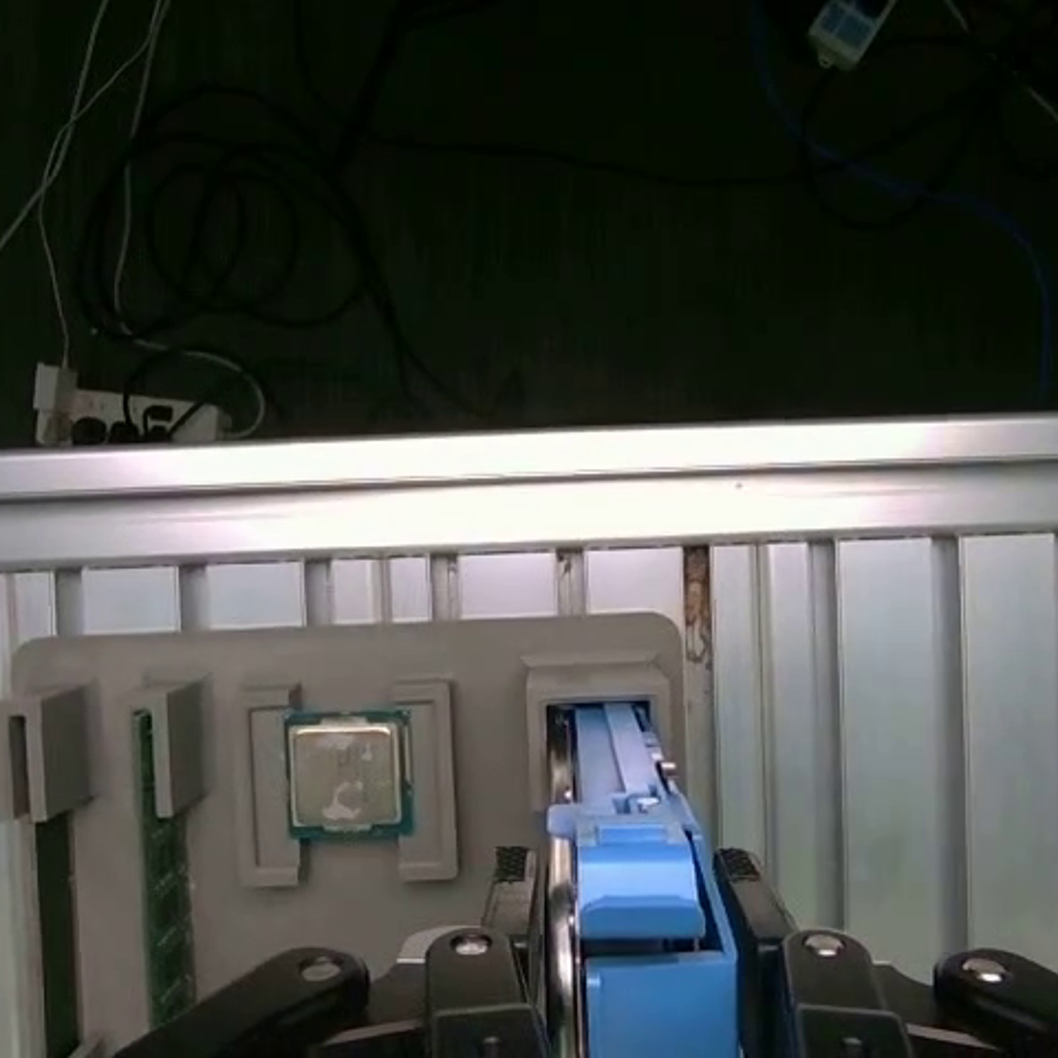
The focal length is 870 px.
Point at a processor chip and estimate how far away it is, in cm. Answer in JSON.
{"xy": [347, 772], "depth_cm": 25.5}
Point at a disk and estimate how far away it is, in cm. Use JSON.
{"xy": [638, 884], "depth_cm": 12.6}
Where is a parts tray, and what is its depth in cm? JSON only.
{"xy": [113, 664], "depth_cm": 26.5}
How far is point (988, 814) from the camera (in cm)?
28.0
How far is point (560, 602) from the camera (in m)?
0.277
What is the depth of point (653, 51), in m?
1.098
